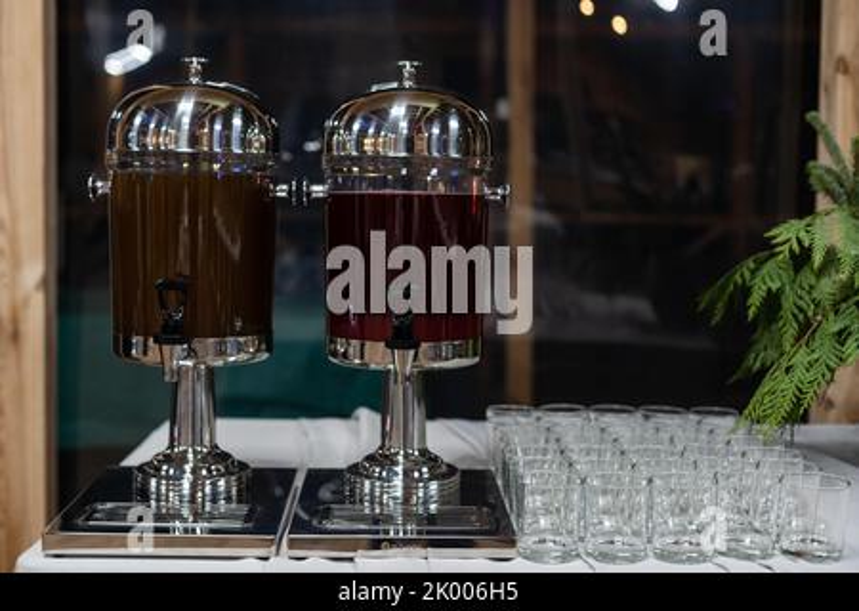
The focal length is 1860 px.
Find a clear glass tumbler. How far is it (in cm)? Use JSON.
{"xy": [749, 510], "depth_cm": 184.1}
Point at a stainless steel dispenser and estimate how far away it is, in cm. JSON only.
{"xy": [188, 310], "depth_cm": 199.4}
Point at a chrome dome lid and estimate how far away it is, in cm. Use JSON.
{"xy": [191, 126], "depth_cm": 198.4}
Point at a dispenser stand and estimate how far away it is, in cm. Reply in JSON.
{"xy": [180, 495], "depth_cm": 199.9}
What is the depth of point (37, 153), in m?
2.65
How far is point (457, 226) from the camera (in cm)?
201.7
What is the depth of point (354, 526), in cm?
189.3
